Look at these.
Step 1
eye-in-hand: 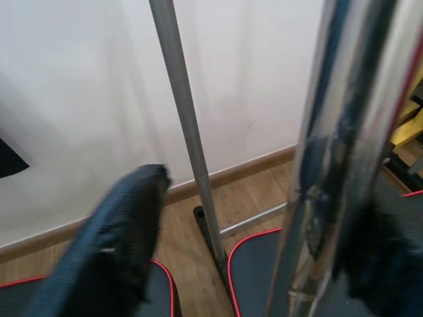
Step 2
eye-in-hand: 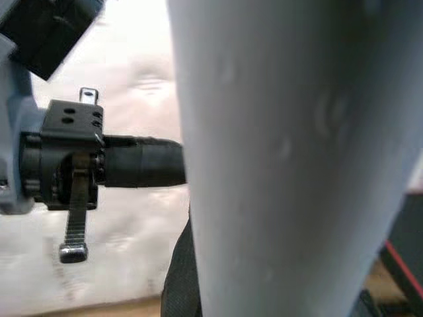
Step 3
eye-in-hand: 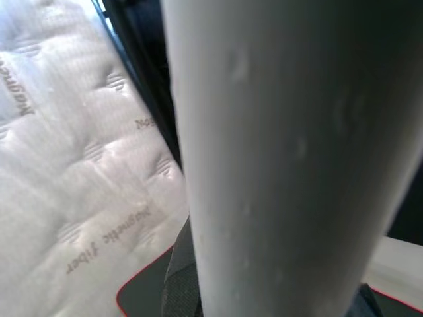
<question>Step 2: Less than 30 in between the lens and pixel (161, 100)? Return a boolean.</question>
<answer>True</answer>
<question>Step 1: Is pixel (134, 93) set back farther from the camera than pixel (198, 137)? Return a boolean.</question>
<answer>True</answer>
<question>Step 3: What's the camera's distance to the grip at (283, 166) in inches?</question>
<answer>~2.4 in</answer>
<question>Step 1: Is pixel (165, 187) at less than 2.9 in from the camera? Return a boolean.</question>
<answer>False</answer>
